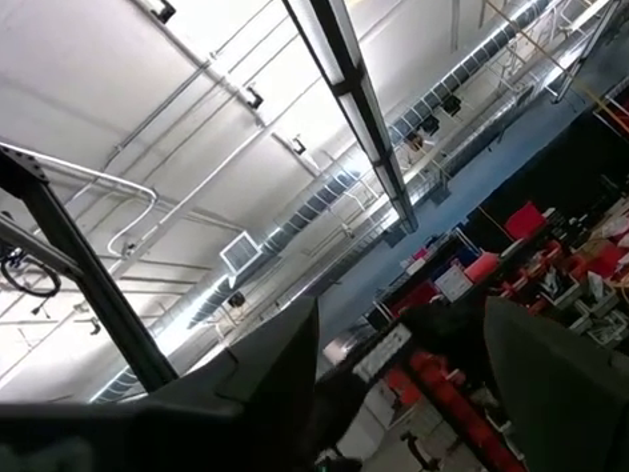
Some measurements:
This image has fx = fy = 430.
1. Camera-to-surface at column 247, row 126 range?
10.6 feet
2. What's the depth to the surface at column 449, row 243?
13.6 feet
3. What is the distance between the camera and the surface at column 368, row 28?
10.0 feet
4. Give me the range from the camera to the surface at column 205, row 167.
10.9 feet
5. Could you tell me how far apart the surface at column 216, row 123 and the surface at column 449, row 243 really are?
8.0 feet
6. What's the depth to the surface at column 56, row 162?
7.9 feet
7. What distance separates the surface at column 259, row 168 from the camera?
12.2 feet
